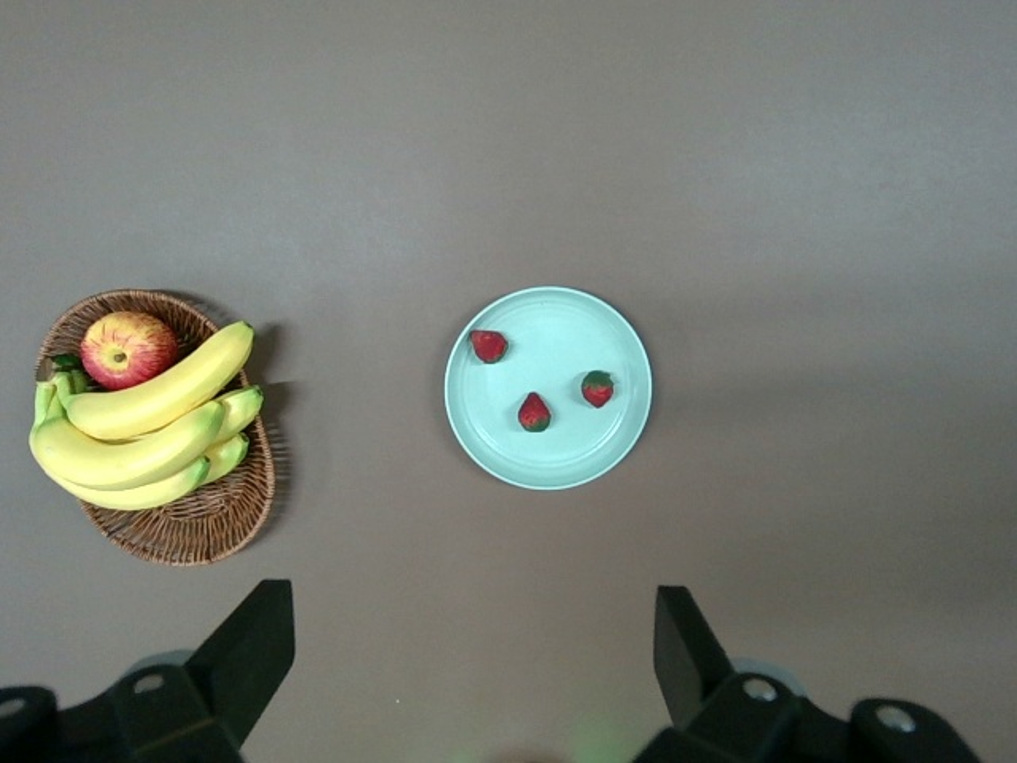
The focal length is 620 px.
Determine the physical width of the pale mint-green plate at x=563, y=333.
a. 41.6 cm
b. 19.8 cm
b.

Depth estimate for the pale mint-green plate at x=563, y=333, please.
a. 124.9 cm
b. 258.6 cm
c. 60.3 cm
c.

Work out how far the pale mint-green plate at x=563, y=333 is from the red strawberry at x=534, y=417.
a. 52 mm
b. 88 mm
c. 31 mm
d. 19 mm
b.

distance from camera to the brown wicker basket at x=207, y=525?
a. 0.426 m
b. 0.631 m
b.

